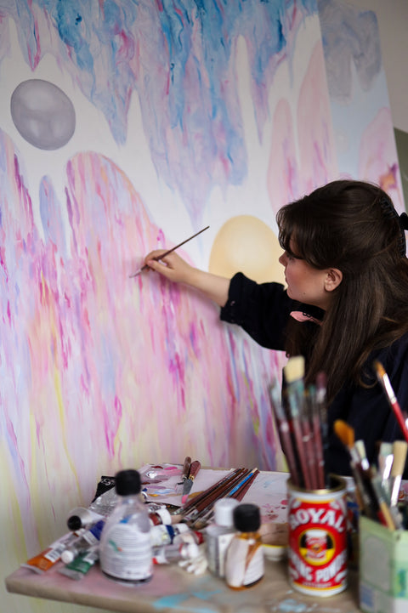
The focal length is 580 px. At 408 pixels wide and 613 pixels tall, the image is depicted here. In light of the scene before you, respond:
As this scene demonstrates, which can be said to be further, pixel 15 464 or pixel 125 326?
pixel 125 326

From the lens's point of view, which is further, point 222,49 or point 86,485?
point 222,49

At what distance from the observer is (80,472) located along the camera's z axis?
122cm

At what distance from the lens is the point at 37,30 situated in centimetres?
117

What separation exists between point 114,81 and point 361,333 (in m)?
0.79

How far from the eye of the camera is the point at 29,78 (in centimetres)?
116

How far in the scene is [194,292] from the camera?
4.96ft

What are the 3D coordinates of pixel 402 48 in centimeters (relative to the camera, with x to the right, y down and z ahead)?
(83, -107, 240)

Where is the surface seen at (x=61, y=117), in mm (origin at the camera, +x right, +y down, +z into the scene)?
(-301, -399, 1220)

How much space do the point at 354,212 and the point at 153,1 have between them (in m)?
0.75

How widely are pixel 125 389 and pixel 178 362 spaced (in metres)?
0.18

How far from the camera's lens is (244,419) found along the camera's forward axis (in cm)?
163

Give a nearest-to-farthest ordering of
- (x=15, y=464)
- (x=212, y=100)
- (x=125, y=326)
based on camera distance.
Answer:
1. (x=15, y=464)
2. (x=125, y=326)
3. (x=212, y=100)

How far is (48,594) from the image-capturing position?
28.0 inches

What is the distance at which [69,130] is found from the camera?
1232 millimetres

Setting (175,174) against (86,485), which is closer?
(86,485)

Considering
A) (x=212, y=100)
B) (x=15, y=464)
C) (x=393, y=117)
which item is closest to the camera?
(x=15, y=464)

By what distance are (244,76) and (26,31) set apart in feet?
2.31

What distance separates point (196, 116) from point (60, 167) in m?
0.47

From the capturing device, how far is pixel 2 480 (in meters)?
1.08

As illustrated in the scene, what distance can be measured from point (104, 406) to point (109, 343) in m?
0.14

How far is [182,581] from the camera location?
705 mm

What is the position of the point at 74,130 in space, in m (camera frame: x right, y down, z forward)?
(-0.28, -0.38, 1.24)
